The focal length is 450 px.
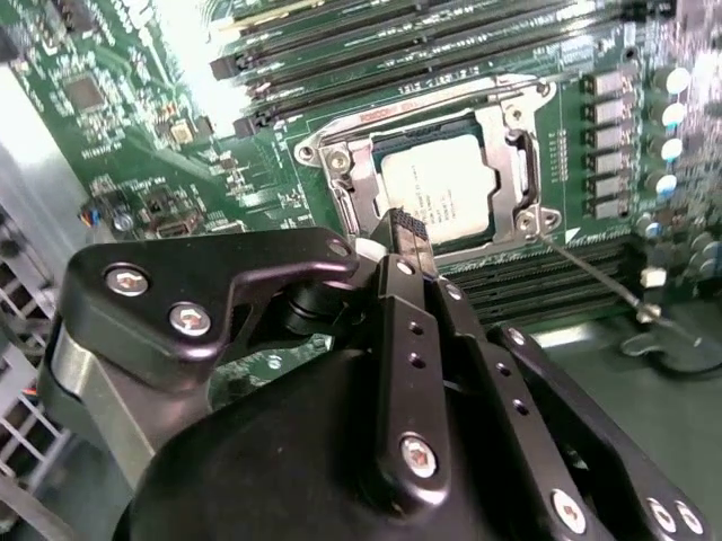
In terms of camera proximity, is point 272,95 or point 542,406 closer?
point 542,406

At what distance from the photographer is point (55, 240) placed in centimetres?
21.6

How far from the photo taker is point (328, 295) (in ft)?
0.36

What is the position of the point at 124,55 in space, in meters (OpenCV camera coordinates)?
(-0.086, -0.077, 0.161)

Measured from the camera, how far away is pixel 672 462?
0.16 meters

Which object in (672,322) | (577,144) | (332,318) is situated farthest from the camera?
(672,322)

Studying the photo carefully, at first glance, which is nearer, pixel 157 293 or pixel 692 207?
pixel 157 293

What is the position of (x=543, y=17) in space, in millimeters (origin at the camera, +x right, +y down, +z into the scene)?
(64, -87, 153)

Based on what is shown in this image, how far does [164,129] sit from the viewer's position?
17.4cm

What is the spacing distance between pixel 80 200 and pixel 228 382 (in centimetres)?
11.6

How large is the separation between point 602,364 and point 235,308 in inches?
7.21

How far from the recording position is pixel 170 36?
0.517 ft

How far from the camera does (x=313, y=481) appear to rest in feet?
0.20

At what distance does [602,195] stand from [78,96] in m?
0.21

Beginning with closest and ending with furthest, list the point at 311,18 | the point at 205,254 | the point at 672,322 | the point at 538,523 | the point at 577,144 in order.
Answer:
the point at 538,523 → the point at 205,254 → the point at 311,18 → the point at 577,144 → the point at 672,322

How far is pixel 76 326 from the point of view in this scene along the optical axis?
0.07m

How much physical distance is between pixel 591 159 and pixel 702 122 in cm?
4.4

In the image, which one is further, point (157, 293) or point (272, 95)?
point (272, 95)

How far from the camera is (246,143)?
17.8 centimetres

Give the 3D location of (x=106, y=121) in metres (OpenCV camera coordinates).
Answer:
(-0.099, -0.058, 0.173)

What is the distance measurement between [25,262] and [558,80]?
0.26 meters

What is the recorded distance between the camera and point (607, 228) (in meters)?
0.20

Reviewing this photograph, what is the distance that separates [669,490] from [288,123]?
16.0 centimetres
